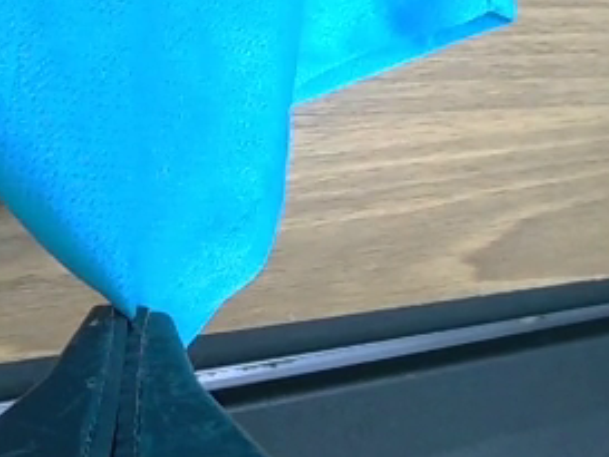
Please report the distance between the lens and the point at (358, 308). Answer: roughly 260 millimetres
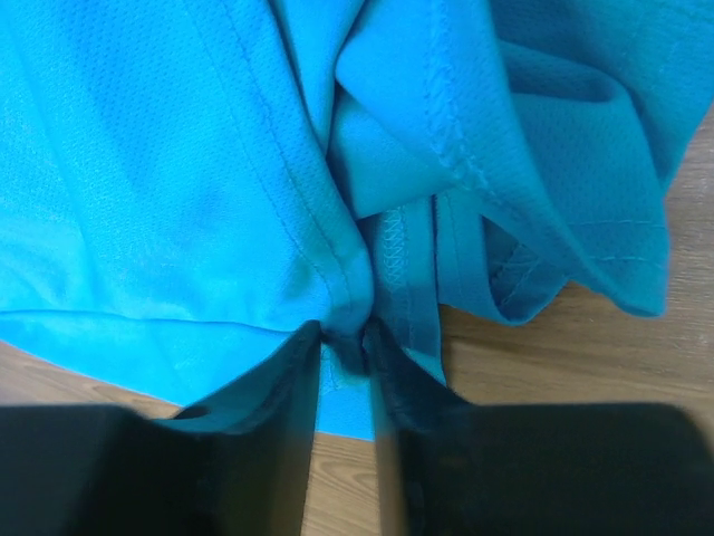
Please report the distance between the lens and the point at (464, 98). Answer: roughly 67 millimetres
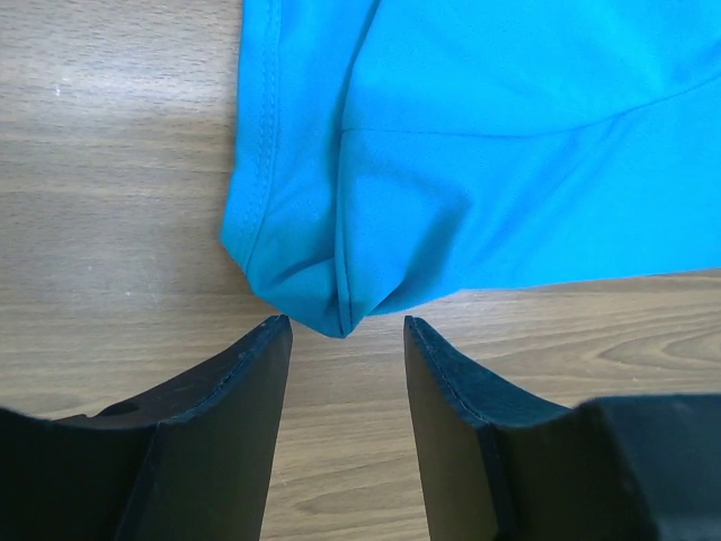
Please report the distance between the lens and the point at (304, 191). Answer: roughly 164 millimetres
